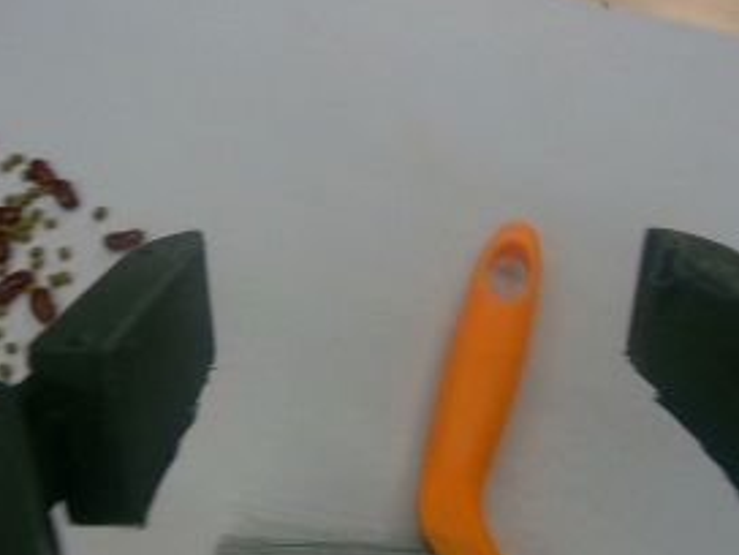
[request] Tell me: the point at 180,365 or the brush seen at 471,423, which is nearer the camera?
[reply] point at 180,365
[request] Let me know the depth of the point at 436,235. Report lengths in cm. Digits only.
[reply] 23
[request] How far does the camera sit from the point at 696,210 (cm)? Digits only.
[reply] 24
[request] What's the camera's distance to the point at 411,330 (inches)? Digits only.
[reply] 8
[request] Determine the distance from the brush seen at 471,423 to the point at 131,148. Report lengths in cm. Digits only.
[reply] 19
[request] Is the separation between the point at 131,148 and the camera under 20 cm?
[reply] no
